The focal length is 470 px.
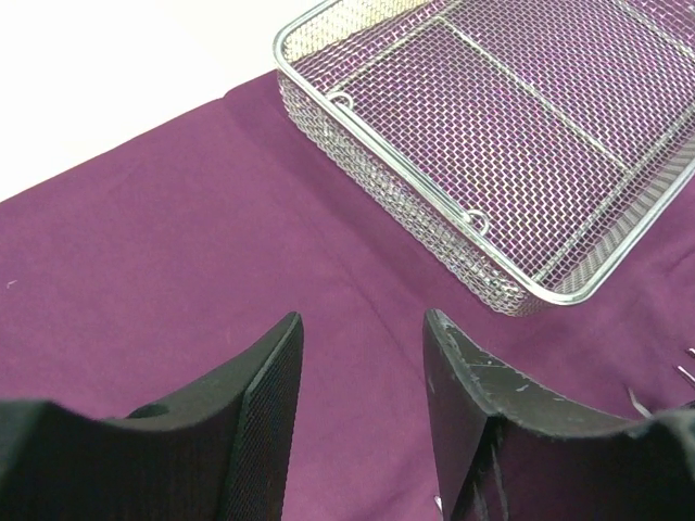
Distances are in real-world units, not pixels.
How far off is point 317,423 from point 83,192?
0.22 metres

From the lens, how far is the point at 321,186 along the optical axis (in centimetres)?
33.7

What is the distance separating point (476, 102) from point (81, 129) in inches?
11.79

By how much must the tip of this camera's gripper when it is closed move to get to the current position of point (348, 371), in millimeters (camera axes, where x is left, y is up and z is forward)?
(4, -50, 144)

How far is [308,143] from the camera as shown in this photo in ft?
1.15

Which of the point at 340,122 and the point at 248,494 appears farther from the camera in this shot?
the point at 340,122

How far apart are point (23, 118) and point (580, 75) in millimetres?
440

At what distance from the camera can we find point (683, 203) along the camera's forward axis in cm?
35.2

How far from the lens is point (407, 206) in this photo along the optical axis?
0.29 meters

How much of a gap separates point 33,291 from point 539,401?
32.0cm

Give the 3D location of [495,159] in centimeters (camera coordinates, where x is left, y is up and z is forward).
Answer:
(-11.3, 7.7, 35.3)

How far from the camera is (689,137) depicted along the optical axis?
0.37 m

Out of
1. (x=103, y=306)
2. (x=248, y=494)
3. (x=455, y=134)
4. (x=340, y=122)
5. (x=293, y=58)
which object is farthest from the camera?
(x=455, y=134)

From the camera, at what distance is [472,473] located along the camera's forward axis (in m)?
0.08

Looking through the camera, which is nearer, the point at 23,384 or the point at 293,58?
the point at 23,384

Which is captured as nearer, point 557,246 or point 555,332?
point 555,332

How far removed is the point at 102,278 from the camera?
0.30m

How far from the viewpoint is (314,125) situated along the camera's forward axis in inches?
12.32

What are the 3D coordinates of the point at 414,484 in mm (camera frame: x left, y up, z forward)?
(-39, -131, 272)

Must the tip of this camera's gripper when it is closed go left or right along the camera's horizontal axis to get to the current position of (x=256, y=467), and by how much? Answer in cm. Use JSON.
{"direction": "left", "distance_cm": 2.1}

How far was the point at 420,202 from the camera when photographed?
0.28m

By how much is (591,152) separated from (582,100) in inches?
2.00

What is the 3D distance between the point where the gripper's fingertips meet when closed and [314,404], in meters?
0.15

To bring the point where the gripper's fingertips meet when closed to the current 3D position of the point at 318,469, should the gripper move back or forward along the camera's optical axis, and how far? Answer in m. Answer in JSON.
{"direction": "forward", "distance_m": 0.123}

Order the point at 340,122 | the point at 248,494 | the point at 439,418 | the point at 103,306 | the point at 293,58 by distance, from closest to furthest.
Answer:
the point at 248,494, the point at 439,418, the point at 340,122, the point at 103,306, the point at 293,58

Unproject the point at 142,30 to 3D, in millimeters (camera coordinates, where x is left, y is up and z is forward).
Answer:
(165, 186, 382)

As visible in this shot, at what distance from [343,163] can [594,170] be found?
19.8 cm
